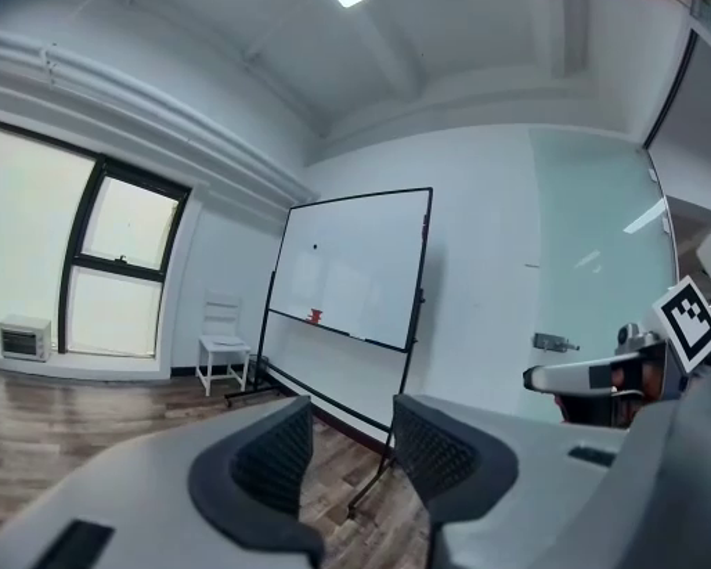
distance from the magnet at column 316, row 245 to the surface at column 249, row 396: 1.46 meters
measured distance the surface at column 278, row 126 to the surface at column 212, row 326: 2.28 meters
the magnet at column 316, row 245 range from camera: 1.51 meters
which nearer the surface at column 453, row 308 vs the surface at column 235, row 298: the surface at column 453, row 308
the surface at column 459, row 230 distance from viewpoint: 1.29 meters
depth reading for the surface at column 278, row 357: 1.99 meters
